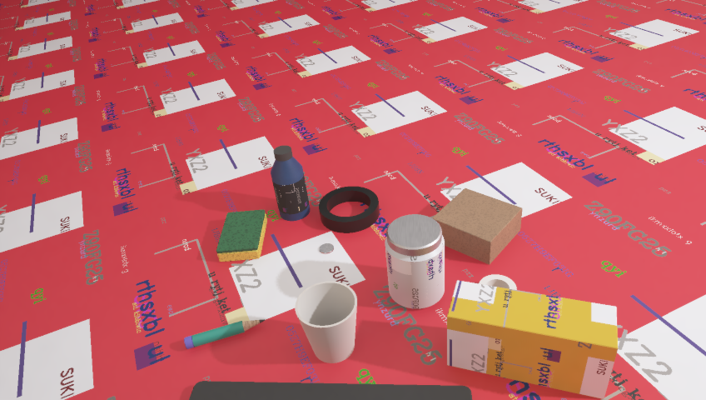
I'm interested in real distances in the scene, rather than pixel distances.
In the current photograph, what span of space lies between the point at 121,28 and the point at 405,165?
147.2 centimetres

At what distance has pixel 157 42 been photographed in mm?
1846

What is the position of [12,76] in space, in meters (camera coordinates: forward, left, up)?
(1.715, 1.075, 0.390)

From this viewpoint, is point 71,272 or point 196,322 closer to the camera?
point 196,322

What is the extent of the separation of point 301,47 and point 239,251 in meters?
0.966

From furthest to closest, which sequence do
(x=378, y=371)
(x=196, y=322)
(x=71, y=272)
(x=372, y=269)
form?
(x=71, y=272) → (x=372, y=269) → (x=196, y=322) → (x=378, y=371)

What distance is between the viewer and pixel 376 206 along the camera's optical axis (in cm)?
92.3

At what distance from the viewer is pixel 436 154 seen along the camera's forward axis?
3.552 ft

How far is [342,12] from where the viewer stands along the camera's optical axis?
6.236 feet

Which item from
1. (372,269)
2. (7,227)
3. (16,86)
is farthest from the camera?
(16,86)

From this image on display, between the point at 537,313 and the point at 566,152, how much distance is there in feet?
1.697

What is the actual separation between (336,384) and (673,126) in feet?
2.828

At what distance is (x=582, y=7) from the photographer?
1692mm

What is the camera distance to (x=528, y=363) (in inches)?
24.69

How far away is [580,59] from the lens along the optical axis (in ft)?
4.530

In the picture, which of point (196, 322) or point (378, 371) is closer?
point (378, 371)

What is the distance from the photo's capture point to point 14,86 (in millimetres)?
1640

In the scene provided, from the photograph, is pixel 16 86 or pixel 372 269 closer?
pixel 372 269

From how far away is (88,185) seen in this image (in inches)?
44.21

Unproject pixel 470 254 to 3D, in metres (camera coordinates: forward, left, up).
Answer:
(0.830, -0.180, -0.083)

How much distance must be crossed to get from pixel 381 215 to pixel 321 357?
313mm

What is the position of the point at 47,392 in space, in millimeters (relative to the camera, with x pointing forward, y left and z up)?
(708, 397, -250)

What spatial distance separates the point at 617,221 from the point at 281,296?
0.541 meters
